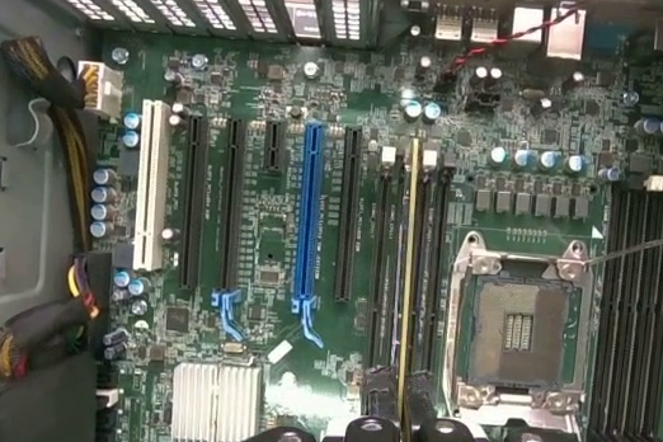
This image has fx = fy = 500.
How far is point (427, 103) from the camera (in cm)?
26.6
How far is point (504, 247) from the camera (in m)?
0.269
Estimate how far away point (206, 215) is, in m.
0.266
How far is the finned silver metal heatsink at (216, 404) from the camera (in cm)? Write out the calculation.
Physical size ≈ 4.7 cm
Opposite edges: (171, 403), (261, 406)
Apparent size = sqrt((261 - 171)^2 + (406 - 403)^2) = 90 px
Depth = focal length * physical size / apparent size = 500 * 4.7 / 90 = 26.1 cm
